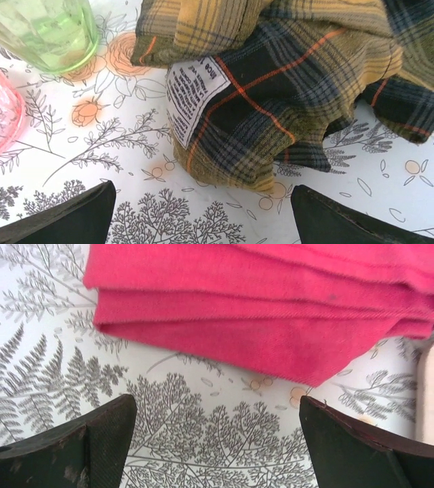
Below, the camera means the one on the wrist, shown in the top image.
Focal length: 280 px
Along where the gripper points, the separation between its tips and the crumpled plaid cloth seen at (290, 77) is 2.8 centimeters.
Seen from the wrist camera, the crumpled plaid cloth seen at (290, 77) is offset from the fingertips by 4.0 centimeters right.
